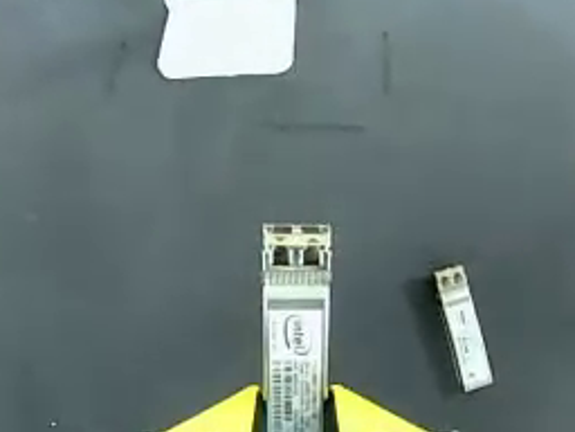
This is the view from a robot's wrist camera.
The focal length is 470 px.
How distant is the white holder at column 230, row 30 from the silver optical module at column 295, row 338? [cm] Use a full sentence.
The actual distance between the silver optical module at column 295, row 338 and the white holder at column 230, row 30 is close to 22.5 cm.
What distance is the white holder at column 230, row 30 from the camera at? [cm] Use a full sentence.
From the lens, the white holder at column 230, row 30 is about 27.0 cm away.
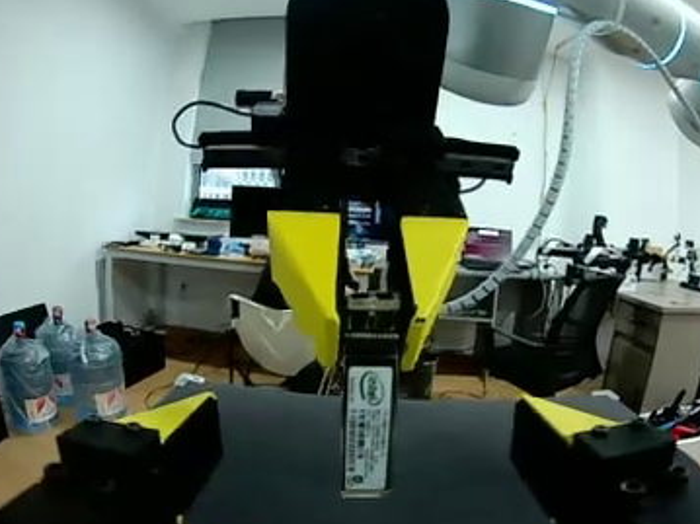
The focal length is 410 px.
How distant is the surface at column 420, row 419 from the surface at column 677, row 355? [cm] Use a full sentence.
The actual distance between the surface at column 677, row 355 and the surface at column 420, row 419 is close to 168.8 cm.
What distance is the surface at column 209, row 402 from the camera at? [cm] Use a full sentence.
From the lens, the surface at column 209, row 402 is about 10.4 cm away.
